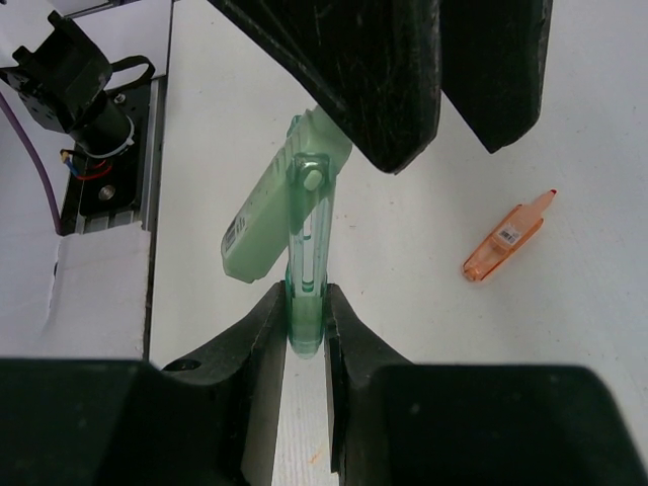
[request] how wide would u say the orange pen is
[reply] 1.0 in
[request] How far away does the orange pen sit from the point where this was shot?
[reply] 13.4 in
